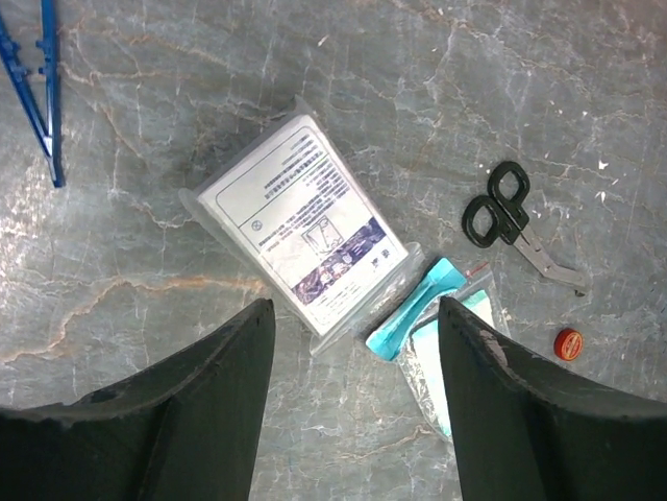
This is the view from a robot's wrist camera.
Q: In terms of distance from the camera, does the spot at (374, 399) exceed the spot at (131, 316)? Write 1 for yes and 0 for no.
A: 1
Q: Measure how far the spot at (374, 399) and the spot at (228, 456) are from each other. (in metres)
A: 0.207m.
Q: What depth would a depth sensor at the camera report for the spot at (345, 218)? (in metres)
A: 0.232m.
